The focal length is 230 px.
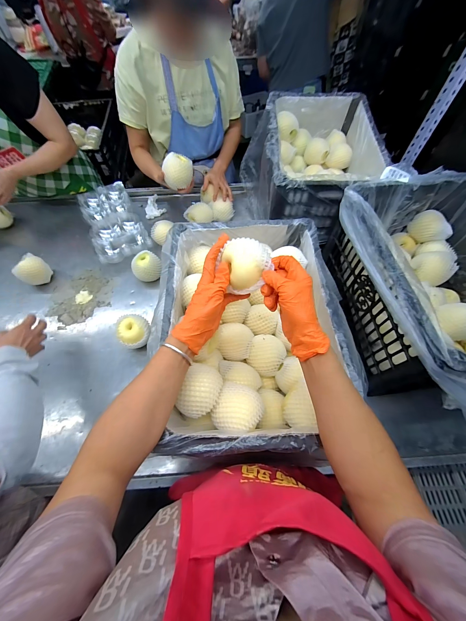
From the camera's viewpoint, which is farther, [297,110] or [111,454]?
[297,110]

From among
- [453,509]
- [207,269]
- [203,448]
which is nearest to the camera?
[203,448]

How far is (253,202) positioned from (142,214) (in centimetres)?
45.8

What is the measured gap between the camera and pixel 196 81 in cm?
74.5

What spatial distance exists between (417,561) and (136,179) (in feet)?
7.043

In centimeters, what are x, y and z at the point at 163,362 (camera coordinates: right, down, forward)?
(-10.4, 7.7, 34.7)

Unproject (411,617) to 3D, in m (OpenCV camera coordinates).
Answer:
(0.123, 0.212, 0.160)

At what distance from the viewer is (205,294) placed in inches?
14.94

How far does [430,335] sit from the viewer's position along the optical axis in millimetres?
395

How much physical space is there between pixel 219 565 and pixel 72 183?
4.122ft

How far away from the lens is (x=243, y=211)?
98.8 cm

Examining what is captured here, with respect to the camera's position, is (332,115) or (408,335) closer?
(408,335)

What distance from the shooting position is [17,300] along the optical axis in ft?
2.589

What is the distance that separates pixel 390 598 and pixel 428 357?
350 millimetres

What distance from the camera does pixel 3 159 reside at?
0.836 m

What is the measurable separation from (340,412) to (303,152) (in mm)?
940

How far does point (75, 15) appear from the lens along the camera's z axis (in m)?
1.377

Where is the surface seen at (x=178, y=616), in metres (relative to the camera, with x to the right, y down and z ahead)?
(-0.034, 0.193, 0.146)

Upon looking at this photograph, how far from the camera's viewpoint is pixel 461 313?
522mm

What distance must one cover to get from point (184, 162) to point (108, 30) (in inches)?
68.27

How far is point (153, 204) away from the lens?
0.970 meters

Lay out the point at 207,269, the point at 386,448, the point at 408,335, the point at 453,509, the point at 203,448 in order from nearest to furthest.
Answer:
the point at 386,448 < the point at 203,448 < the point at 207,269 < the point at 408,335 < the point at 453,509

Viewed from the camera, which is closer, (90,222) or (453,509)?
(453,509)
